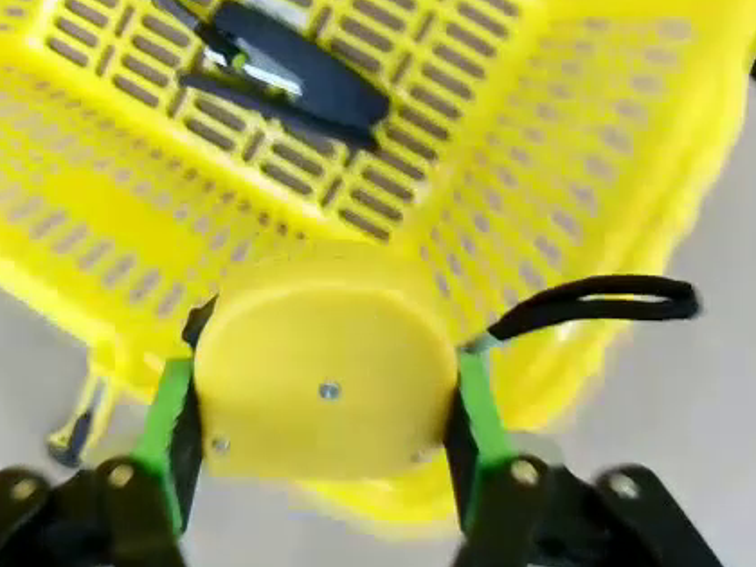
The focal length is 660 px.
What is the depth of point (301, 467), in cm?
13.3
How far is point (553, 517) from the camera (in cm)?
9.1
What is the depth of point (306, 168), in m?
0.387
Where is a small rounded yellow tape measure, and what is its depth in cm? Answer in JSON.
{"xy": [326, 359], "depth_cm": 12.3}
